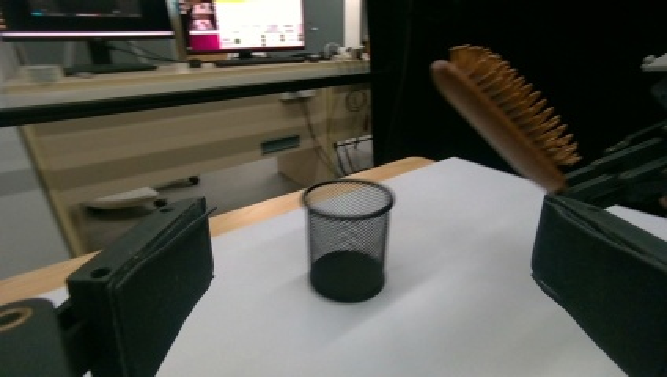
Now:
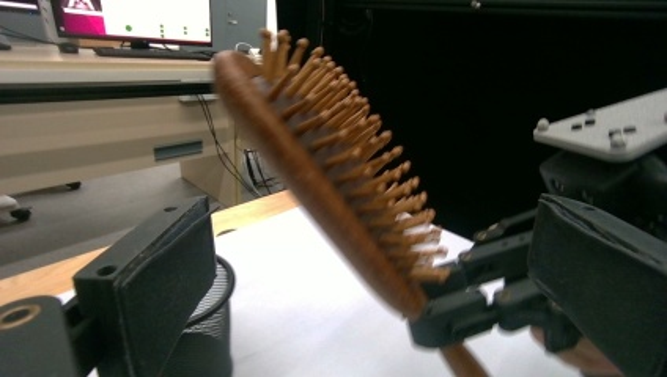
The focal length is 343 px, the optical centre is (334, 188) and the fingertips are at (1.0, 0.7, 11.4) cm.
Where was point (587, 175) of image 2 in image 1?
out of view
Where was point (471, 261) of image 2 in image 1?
[601, 164]
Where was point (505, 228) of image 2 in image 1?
[630, 140]
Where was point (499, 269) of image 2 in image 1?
[626, 165]
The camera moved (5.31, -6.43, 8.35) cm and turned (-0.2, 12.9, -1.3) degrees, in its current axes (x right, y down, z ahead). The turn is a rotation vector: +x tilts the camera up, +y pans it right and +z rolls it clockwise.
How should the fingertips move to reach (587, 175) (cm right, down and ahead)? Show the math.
Same point in image 1: out of view, so can't triangulate
Depth by eye: about 16.4 cm
Right of the camera: about 12.3 cm
Down from the camera: about -0.7 cm
Offset = (right, down, depth) - fingertips = (12.3, -0.7, 16.4) - (1.0, 0.7, 11.4) = (11.3, -1.4, 5.0) cm
Would the fingertips close on that exact spot? no
